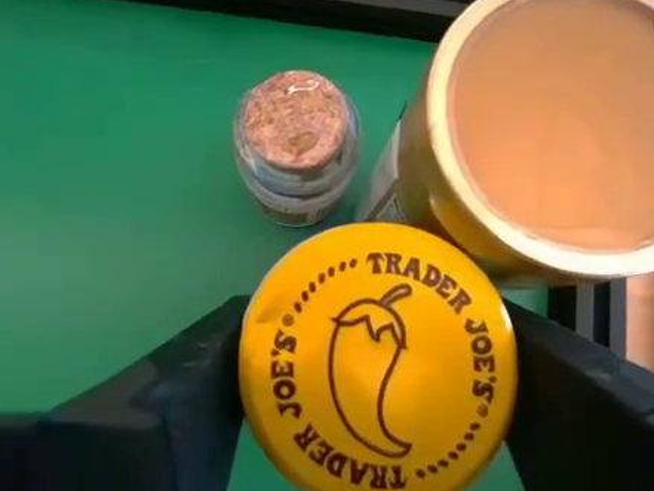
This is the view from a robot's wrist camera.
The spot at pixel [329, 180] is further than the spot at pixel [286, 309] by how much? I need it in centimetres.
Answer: 6.6
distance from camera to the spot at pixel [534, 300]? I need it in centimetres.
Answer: 20.3
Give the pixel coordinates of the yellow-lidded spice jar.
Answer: [377, 361]
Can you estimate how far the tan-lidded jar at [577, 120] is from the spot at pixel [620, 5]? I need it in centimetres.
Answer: 2.4
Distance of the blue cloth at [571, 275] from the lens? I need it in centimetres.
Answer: not in frame
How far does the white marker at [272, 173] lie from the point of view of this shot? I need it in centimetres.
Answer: no white marker visible
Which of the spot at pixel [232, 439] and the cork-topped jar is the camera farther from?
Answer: cork-topped jar
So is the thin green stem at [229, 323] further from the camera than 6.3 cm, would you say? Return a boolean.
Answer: thin green stem not visible
